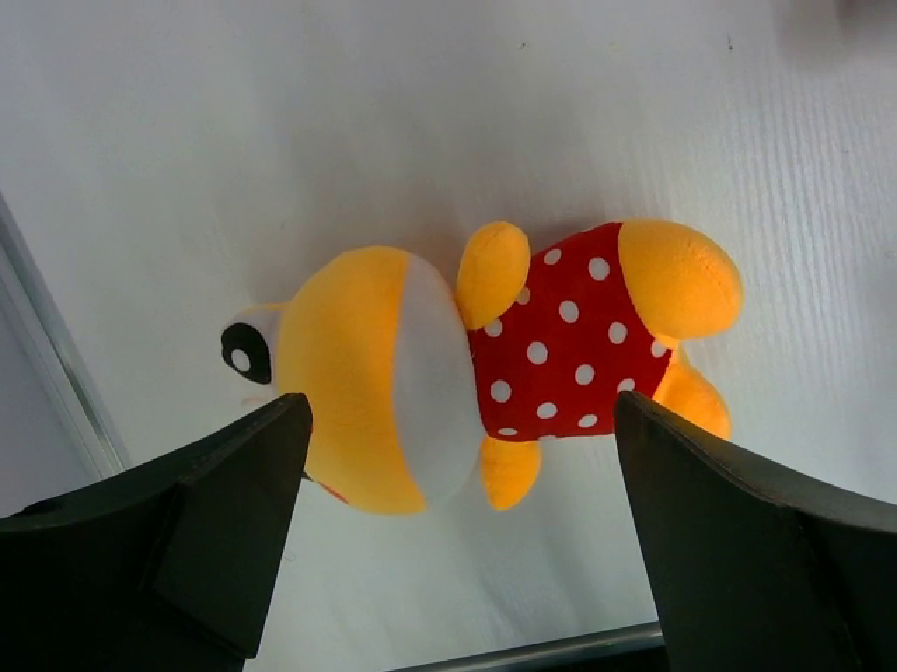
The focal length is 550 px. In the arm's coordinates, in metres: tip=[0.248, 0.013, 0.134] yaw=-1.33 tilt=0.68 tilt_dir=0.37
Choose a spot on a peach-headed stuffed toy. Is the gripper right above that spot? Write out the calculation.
Peach-headed stuffed toy: pixel (437, 384)
Spot straight below the gripper: (475, 360)
Error right in the image ≈ -0.012 m
Error up in the image ≈ -0.005 m
Image right, in the arm's axes = (cos(yaw), sin(yaw)) = (cos(-1.33), sin(-1.33)) = (0.238, -0.971)
Image up, in the arm's axes = (-sin(yaw), cos(yaw)) = (0.971, 0.238)
Move = error right × image right + error up × image up = -0.012 × (0.238, -0.971) + (-0.005) × (0.971, 0.238) = (-0.008, 0.010) m
Target = tip + move = (0.248, 0.013) + (-0.008, 0.010) = (0.240, 0.023) m
Distance to move = √((-0.008)² + 0.010²) = 0.013 m
Lined up (within 0.02 m)? 0.013 < 0.02, so yes
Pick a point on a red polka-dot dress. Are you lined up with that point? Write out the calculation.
Red polka-dot dress: pixel (555, 360)
Spot straight below the gripper: (475, 360)
Error right in the image ≈ 0.029 m
Error up in the image ≈ 0.001 m
Image right, in the arm's axes = (cos(yaw), sin(yaw)) = (cos(-1.33), sin(-1.33)) = (0.238, -0.971)
Image up, in the arm's axes = (-sin(yaw), cos(yaw)) = (0.971, 0.238)
Move = error right × image right + error up × image up = 0.029 × (0.238, -0.971) + 0.001 × (0.971, 0.238) = (0.008, -0.028) m
Target = tip + move = (0.248, 0.013) + (0.008, -0.028) = (0.256, -0.015) m
Distance to move = √(0.008² + (-0.028)²) = 0.029 m
Lined up (within 0.02 m)? 0.029 ≥ 0.02, so no
